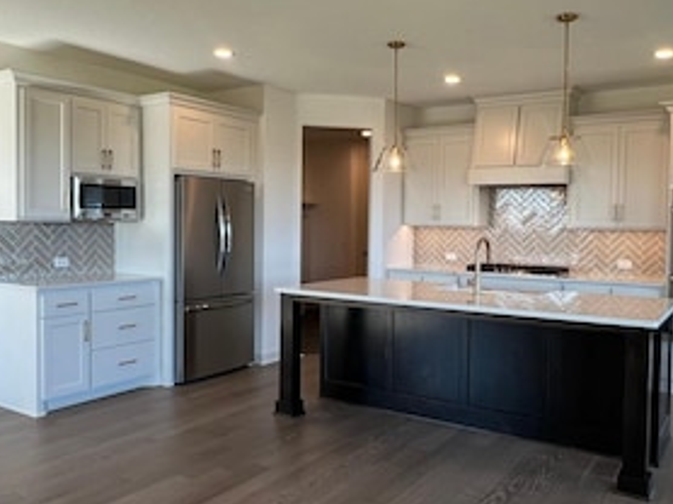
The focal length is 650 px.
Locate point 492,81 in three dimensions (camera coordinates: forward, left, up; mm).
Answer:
(5651, -1370, 1496)

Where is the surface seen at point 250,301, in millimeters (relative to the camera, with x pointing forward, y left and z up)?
(5969, 779, -449)

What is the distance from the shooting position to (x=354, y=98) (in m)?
6.46

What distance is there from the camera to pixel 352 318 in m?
4.75

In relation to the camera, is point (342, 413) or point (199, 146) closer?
point (342, 413)

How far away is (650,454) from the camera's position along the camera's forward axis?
3.40 meters

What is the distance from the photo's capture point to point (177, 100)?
17.2 feet

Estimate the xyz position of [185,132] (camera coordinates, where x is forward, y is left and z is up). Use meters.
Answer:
(5.35, 1.24, 0.99)

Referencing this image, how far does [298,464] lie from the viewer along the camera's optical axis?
143 inches

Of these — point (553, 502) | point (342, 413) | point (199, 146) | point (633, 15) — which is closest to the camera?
point (553, 502)

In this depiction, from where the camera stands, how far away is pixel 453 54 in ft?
15.9

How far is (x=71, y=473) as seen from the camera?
11.5 ft

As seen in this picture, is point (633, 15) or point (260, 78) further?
point (260, 78)

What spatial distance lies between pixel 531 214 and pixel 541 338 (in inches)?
107

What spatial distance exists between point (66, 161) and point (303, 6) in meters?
2.25

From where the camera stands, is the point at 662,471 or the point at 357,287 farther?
the point at 357,287

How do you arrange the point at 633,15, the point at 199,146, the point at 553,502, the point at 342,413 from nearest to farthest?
the point at 553,502
the point at 633,15
the point at 342,413
the point at 199,146

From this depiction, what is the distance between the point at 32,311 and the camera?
452 centimetres

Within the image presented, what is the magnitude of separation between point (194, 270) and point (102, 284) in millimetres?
757

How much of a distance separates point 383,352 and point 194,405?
4.70 feet

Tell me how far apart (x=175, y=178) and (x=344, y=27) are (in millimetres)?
1925

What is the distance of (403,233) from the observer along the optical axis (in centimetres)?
691

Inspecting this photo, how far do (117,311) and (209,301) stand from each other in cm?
78
